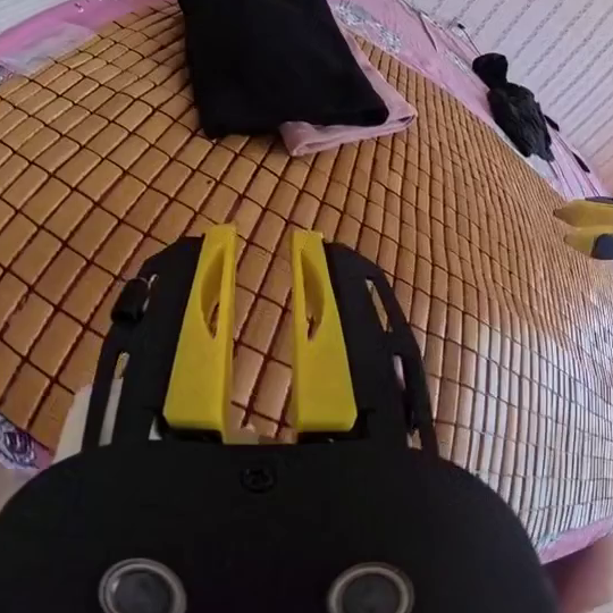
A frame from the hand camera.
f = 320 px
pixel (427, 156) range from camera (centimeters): 43.6
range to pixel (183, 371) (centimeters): 7.2
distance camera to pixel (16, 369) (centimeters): 15.1
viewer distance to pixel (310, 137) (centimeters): 29.4
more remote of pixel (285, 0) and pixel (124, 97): pixel (285, 0)
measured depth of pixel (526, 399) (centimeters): 34.5
